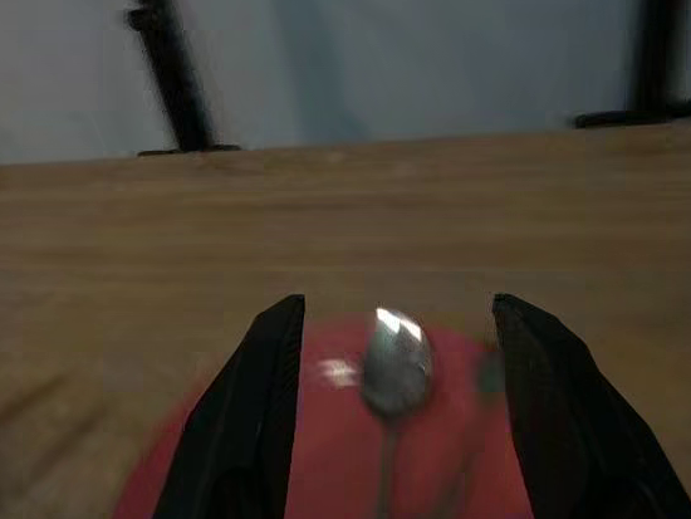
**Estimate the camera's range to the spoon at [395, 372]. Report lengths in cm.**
26.2

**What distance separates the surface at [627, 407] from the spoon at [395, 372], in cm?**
19.3

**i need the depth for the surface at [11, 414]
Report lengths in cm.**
32.4

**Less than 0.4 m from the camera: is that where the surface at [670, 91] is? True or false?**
false

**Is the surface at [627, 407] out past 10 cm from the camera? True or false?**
false

